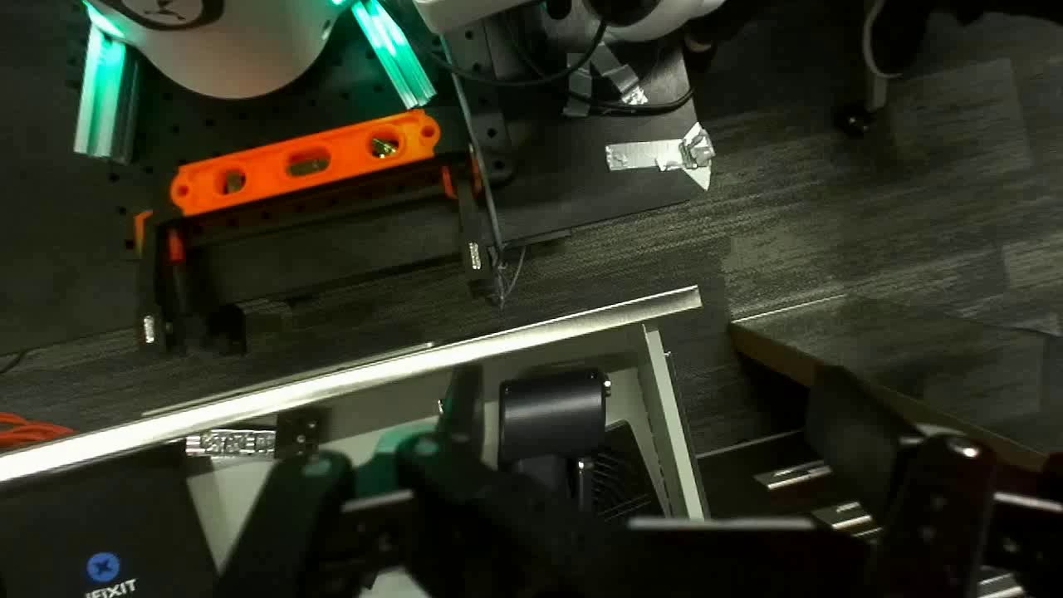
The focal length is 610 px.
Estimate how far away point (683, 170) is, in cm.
47.9
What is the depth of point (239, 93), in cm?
42.7
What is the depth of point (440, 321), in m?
1.281
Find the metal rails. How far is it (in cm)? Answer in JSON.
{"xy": [103, 100], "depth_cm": 42.8}
